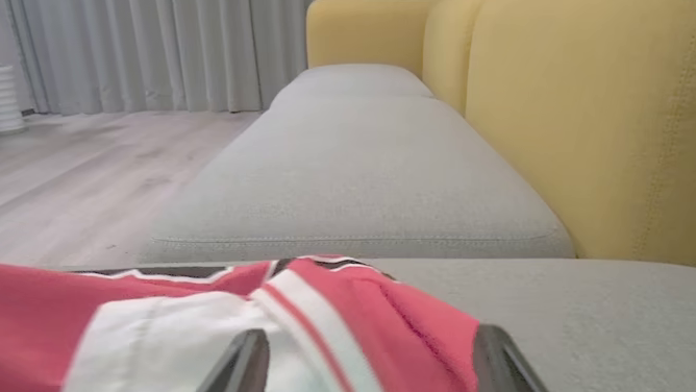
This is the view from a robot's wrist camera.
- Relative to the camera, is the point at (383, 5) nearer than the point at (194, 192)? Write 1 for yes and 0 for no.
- 0
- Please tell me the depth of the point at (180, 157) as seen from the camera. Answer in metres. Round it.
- ~2.5 m
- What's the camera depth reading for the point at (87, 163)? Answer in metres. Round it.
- ~2.5 m
